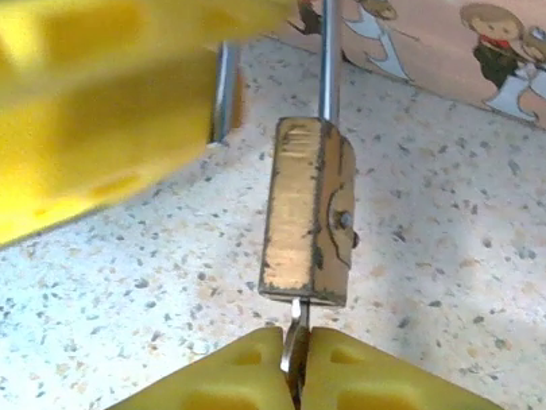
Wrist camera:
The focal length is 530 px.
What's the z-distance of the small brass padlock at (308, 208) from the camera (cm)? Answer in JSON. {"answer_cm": 7.3}
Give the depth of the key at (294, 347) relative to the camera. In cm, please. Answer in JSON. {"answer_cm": 8.4}
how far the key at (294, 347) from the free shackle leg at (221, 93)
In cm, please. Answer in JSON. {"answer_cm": 4.9}
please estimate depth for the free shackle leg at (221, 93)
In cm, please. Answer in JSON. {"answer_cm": 10.2}
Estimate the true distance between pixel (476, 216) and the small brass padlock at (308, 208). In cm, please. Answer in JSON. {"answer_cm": 7.0}
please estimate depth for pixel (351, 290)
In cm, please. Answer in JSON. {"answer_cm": 13.2}
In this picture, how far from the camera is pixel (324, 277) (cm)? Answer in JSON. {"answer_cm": 7.5}
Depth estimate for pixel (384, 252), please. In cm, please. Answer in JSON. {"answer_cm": 13.2}
